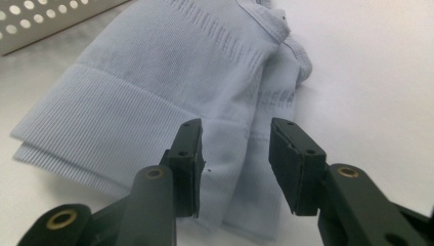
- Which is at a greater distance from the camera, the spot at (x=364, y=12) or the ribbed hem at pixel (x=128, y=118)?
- That's the spot at (x=364, y=12).
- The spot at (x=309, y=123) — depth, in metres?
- Roughly 0.171 metres.
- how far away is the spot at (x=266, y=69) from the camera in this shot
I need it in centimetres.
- Depth: 16.3 centimetres.
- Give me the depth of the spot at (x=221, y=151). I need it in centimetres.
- 11.4 centimetres or so.
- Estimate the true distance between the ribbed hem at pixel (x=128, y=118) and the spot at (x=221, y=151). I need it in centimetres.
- I get 5.8 centimetres.
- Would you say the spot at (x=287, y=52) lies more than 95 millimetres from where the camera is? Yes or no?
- yes
